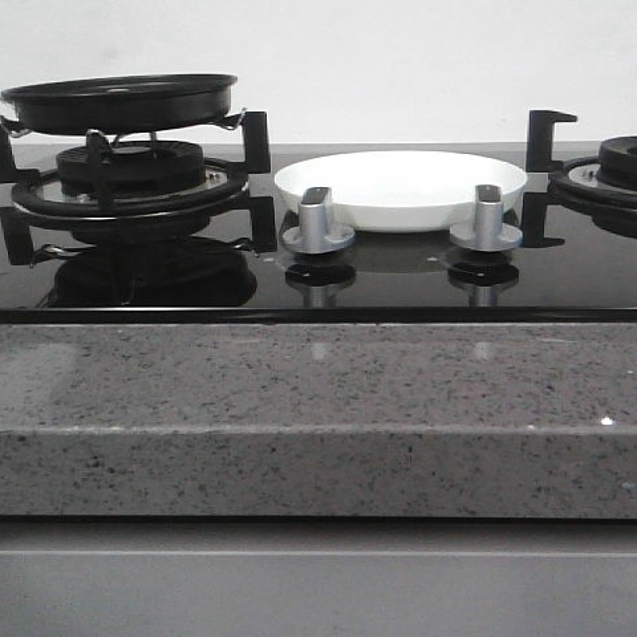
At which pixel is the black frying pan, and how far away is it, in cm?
(147, 104), 43.2 cm
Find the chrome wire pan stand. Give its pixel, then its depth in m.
(13, 126), 0.503 m
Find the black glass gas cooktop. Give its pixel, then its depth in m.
(319, 272), 0.360 m
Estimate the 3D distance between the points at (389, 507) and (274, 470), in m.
0.045
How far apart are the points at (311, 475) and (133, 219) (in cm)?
28.8
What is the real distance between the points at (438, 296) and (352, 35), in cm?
33.4
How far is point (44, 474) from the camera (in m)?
0.242
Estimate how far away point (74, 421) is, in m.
0.239
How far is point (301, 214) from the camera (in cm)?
34.7
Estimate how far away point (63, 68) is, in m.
0.765
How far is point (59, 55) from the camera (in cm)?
76.1
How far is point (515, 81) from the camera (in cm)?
75.8
